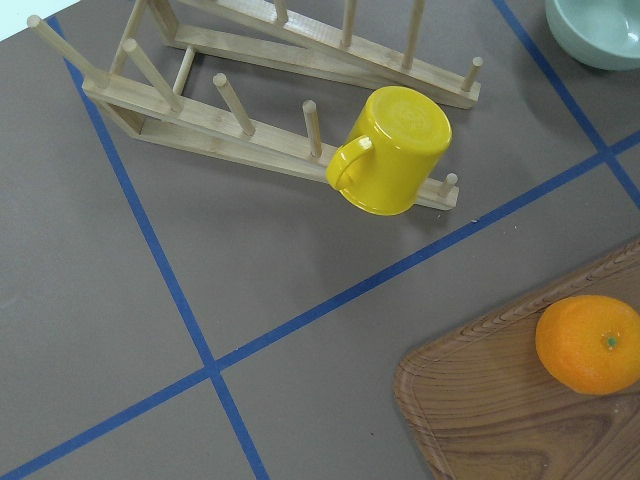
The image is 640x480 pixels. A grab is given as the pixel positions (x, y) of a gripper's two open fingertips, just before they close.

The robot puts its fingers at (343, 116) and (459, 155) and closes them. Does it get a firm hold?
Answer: Yes

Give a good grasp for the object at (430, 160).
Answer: [[349, 114], [448, 171]]

